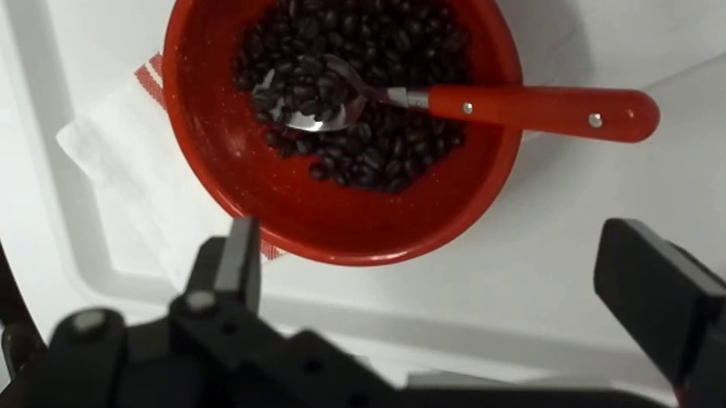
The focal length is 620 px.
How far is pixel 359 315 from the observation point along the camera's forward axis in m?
0.384

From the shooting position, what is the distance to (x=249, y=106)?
0.315 m

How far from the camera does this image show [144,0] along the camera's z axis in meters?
0.330

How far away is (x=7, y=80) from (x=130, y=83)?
0.355ft

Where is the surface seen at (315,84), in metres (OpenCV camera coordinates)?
(-0.023, -0.058, 0.293)

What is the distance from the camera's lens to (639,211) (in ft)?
1.014

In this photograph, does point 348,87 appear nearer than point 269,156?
Yes

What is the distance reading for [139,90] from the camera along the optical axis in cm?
35.3

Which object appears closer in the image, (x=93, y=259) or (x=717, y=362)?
(x=717, y=362)

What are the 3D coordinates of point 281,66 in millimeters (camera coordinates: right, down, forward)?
(-40, -68, 302)

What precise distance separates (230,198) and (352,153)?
2.55 inches

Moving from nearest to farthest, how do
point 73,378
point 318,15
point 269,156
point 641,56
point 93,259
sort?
point 73,378, point 641,56, point 318,15, point 269,156, point 93,259

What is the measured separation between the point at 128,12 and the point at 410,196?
0.623ft

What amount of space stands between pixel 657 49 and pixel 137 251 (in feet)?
1.082

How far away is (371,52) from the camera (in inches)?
11.42

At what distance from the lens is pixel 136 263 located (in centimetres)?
42.2

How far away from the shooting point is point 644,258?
145 millimetres

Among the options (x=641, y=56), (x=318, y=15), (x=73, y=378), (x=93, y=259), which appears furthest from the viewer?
(x=93, y=259)

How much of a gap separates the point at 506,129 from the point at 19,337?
1176 millimetres

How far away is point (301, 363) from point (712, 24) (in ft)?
0.789

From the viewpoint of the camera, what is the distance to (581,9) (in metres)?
0.268

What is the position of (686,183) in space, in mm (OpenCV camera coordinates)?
(146, -10, 296)
